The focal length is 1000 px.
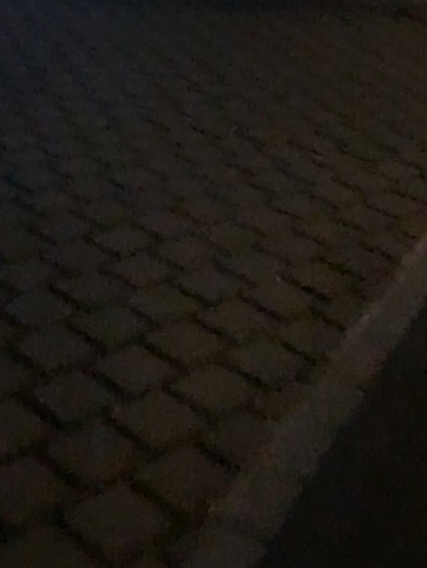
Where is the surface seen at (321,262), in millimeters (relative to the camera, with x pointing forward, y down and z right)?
(3244, -70, 348)

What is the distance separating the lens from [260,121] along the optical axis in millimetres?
4421

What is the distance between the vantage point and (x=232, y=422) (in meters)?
2.46

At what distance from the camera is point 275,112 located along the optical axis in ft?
14.9

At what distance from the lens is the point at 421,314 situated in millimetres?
2997

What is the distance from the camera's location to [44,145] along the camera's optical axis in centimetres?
403

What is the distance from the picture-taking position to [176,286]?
3.05m

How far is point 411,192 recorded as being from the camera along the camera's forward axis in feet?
12.5

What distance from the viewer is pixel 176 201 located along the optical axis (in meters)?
3.61

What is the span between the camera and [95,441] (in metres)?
2.37

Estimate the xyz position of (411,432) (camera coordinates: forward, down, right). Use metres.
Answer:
(2.45, 0.35, 0.47)
